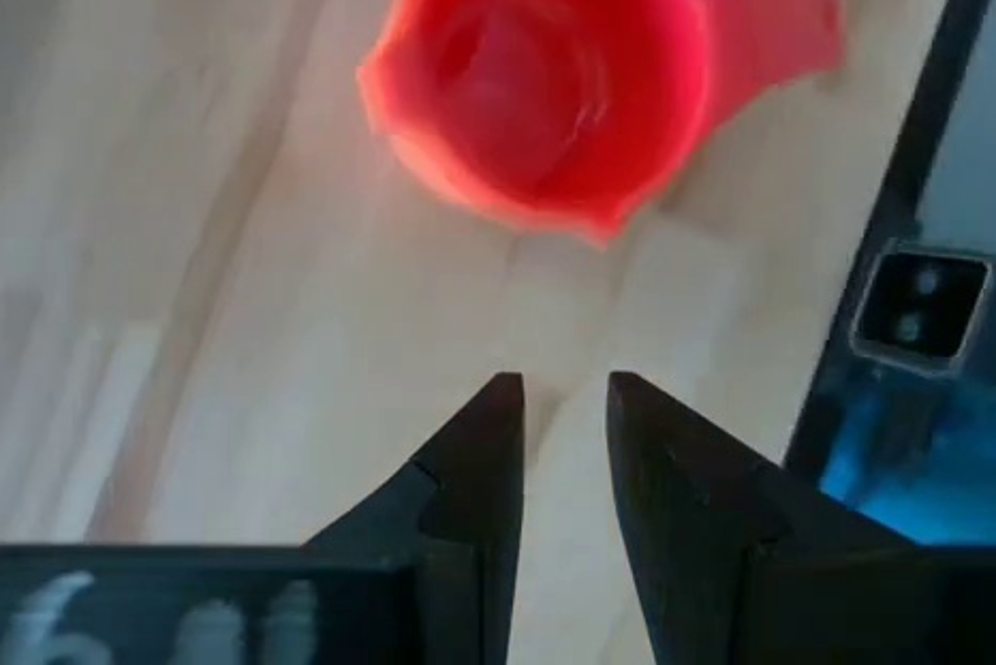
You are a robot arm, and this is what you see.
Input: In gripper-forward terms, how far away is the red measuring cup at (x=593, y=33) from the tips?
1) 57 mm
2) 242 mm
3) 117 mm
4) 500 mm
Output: 3
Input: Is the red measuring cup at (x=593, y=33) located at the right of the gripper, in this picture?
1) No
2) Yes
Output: 2
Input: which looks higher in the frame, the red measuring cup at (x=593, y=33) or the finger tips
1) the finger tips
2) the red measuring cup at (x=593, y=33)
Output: 2
